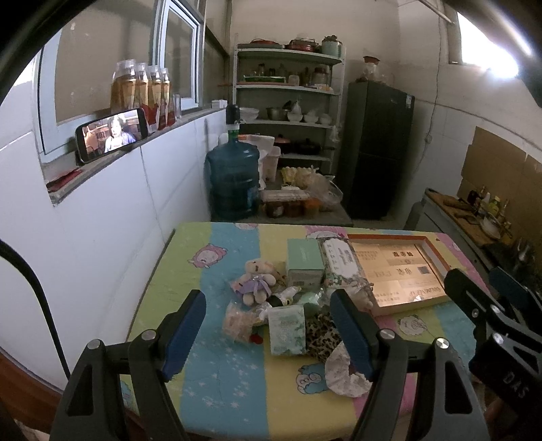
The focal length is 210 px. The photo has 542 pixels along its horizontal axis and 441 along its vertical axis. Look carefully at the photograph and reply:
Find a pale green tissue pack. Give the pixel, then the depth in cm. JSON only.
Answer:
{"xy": [286, 330], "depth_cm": 28.7}

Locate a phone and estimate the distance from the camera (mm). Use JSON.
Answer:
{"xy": [112, 134], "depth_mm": 249}

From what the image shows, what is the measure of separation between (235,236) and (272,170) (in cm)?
106.7

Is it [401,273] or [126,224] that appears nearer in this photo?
[126,224]

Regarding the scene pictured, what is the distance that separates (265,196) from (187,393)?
981 mm

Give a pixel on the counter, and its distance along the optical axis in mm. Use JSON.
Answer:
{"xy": [220, 383], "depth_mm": 249}

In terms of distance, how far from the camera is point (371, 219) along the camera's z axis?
2.150 meters

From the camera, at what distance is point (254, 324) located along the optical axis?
29.6cm

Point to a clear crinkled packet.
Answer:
[236, 322]

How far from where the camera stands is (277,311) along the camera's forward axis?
0.301 m

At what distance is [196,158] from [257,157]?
336 mm

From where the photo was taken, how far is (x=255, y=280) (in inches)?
14.18

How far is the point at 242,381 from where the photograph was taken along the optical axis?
10.02 inches

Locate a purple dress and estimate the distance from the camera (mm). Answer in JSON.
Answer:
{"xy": [256, 279], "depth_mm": 362}

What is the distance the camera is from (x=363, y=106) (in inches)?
58.13

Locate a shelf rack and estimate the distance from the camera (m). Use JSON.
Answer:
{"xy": [288, 101], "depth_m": 1.807}

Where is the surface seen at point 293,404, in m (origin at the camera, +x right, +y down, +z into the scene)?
(0.035, 0.241, 0.226)

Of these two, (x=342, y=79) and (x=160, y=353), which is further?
(x=342, y=79)

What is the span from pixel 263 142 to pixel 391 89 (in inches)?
52.80

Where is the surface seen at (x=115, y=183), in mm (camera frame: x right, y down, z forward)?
(-272, -95, 284)

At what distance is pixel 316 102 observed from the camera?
71.07 inches

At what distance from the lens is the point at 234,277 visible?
422 millimetres

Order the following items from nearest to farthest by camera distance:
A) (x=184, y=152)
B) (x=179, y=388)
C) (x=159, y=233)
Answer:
1. (x=179, y=388)
2. (x=159, y=233)
3. (x=184, y=152)
